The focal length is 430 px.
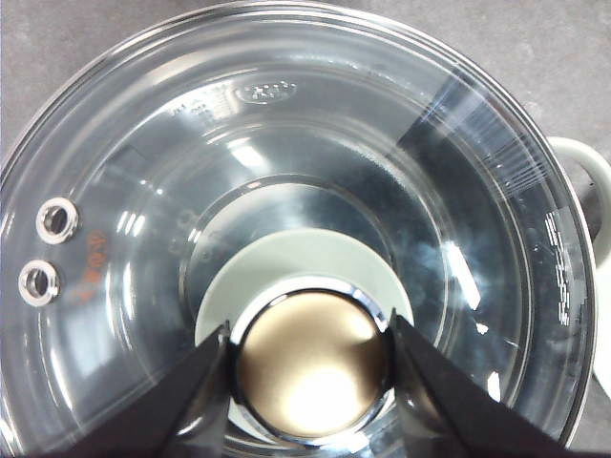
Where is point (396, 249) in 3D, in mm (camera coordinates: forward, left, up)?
(267, -49, -13)

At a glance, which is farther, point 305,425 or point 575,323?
point 575,323

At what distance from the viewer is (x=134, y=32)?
0.30m

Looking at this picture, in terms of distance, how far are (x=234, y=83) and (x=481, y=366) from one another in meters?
0.18

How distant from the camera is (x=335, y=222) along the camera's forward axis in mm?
261

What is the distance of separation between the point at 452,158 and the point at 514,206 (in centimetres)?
3.5

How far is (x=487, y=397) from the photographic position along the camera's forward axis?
3.34 inches

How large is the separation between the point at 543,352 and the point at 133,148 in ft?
0.64

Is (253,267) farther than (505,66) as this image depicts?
No

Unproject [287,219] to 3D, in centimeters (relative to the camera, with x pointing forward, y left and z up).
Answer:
(25.6, 1.8, 0.5)

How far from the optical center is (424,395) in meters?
0.09

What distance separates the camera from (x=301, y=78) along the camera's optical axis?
0.19m

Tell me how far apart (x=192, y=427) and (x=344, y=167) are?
18.7 centimetres

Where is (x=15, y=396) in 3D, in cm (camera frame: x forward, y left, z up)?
(16.7, 11.6, -6.5)

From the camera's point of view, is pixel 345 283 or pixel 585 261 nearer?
pixel 345 283

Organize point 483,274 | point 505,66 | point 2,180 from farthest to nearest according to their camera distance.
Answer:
1. point 505,66
2. point 483,274
3. point 2,180

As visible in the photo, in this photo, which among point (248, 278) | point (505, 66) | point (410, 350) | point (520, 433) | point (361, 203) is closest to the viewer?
point (520, 433)

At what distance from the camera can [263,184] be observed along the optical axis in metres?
0.25

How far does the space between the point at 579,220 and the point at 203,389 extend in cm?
16.0

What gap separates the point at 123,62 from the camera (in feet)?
0.53

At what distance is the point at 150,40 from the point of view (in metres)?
0.16

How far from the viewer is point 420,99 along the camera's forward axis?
188mm

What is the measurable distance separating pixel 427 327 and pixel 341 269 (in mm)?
144
